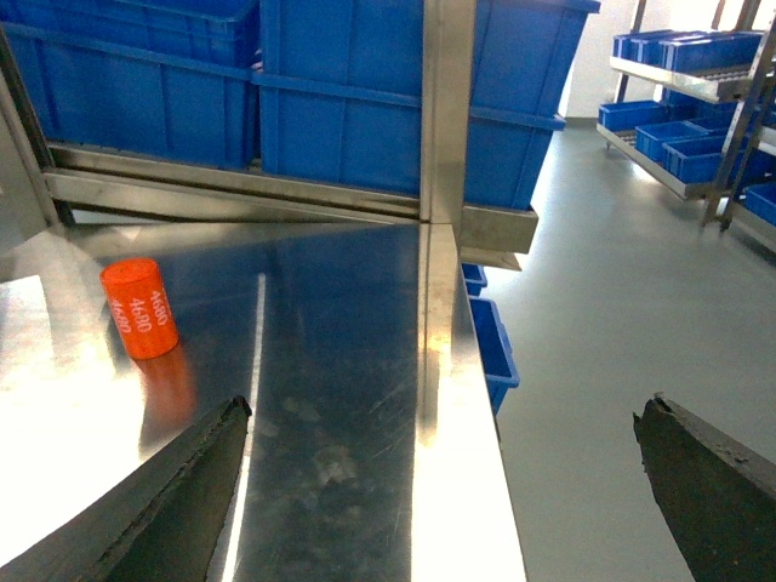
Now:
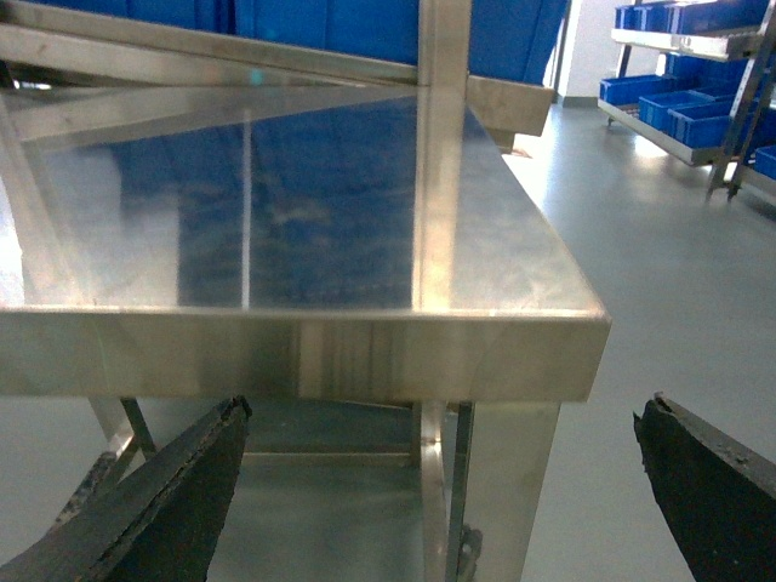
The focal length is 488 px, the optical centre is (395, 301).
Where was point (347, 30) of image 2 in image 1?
[358, 167]
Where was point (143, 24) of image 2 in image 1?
[183, 166]
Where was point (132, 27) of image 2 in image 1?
[173, 168]
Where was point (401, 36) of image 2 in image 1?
[406, 169]
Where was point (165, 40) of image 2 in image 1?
[201, 179]
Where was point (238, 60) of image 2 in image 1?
[264, 195]
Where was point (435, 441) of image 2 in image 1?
hidden
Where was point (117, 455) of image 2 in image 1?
hidden
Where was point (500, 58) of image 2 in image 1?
[492, 189]
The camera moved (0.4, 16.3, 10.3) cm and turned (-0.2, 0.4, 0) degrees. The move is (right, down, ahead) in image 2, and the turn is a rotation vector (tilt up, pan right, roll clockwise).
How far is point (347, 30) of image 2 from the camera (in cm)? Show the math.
Same point in image 1: (358, 167)
Lens distortion: small
Without the rotation = (358, 167) rotated by (0.2, -0.4, 0) degrees = (355, 165)
Shift in y = 165 - 30 = 135 px
Pixels from centre = 165 - 301 = -136 px
Depth = (focal length × move down - pixels from centre × move ahead) / shift = (488 × 16.3 - (-136) × 10.3) / 135 = (7954.4 - (-1400.8)) / 135 = 9355.2 / 135 = 69.3 cm
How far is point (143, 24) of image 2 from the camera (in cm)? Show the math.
Same point in image 1: (183, 166)
Lens distortion: small
Without the rotation = (183, 166) rotated by (0.2, -0.4, 0) degrees = (179, 164)
Shift in y = 164 - 24 = 140 px
Pixels from centre = 164 - 301 = -137 px
Depth = (focal length × move down - pixels from centre × move ahead) / shift = (488 × 16.3 - (-137) × 10.3) / 140 = (7954.4 - (-1411.1)) / 140 = 9365.5 / 140 = 66.9 cm
